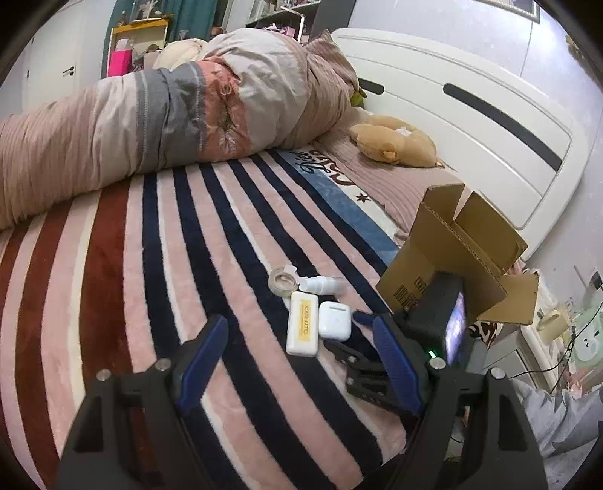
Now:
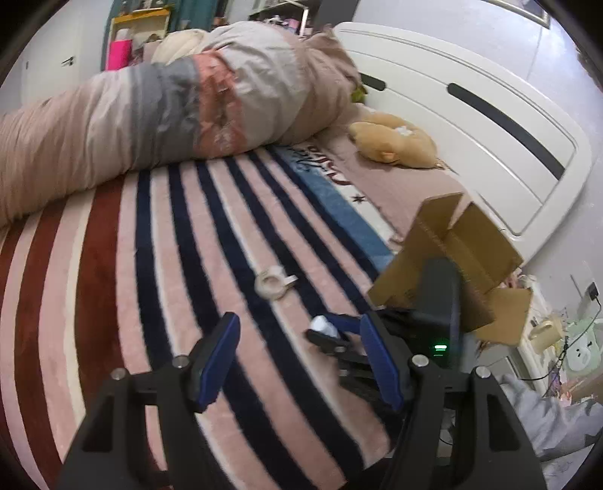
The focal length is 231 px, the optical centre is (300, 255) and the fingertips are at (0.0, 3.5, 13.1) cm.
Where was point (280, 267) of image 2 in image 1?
[293, 265]
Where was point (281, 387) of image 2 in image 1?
[294, 380]
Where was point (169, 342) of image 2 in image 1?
[179, 336]
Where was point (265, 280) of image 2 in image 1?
[277, 277]
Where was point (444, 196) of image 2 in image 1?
[447, 185]
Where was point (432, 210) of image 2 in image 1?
[436, 198]
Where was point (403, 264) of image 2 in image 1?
[410, 252]
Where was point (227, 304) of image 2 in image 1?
[237, 298]
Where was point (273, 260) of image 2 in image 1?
[281, 255]
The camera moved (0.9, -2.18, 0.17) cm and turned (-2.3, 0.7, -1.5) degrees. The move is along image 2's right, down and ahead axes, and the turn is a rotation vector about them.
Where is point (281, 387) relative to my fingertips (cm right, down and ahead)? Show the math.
In image 1: (294, 380)
Lens distortion: too large to triangulate
Depth ~ 22.8 cm
Right of the camera ~ -2.2 cm
Down from the camera ~ 14.8 cm
From the fingertips = (right, down, depth) - fingertips = (-2.2, 14.8, 22.8) - (0.0, 3.5, 13.1) = (-2.2, 11.3, 9.7) cm
Would the fingertips close on that exact spot? no
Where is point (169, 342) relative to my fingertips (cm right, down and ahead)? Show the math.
In image 1: (179, 336)
Lens distortion: too large to triangulate
Depth ~ 22.3 cm
Right of the camera ~ -15.2 cm
Down from the camera ~ 10.1 cm
From the fingertips = (right, down, depth) - fingertips = (-15.2, 10.1, 22.3) - (0.0, 3.5, 13.1) = (-15.2, 6.6, 9.2) cm
Would the fingertips close on that exact spot? no
